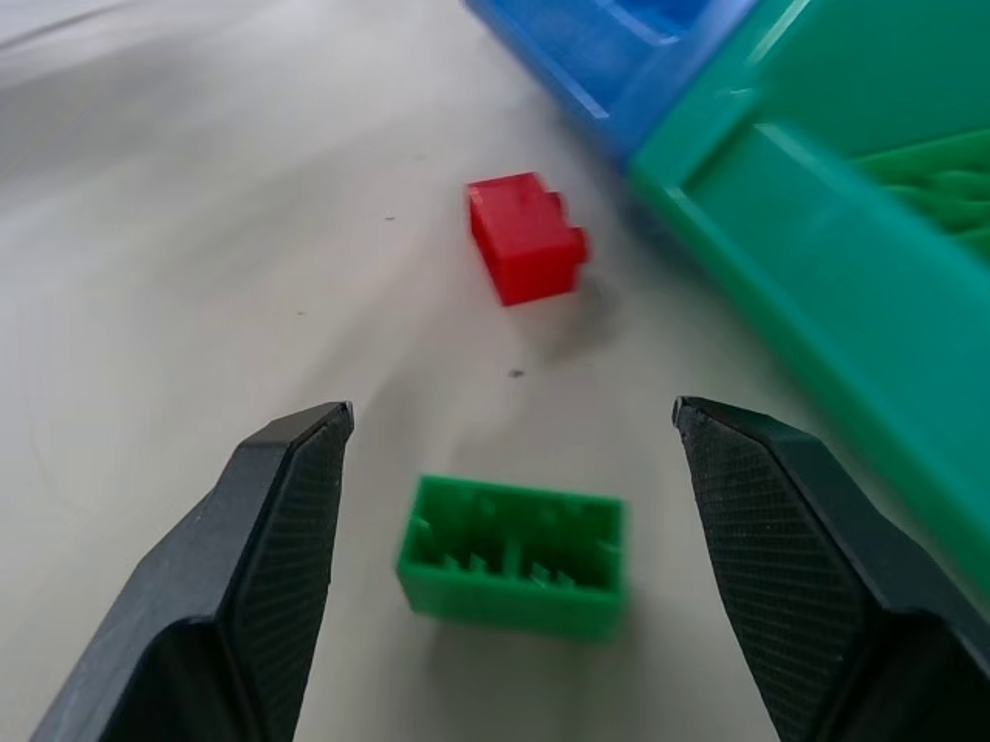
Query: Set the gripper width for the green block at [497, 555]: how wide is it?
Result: A grasp on the green block at [497, 555] requires a jaw opening of about 3.3 centimetres.
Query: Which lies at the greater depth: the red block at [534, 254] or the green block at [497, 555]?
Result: Seen from the camera, of the red block at [534, 254] and the green block at [497, 555] the further one is the red block.
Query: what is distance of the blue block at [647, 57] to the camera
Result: The blue block at [647, 57] has a depth from the camera of 13.1 centimetres.
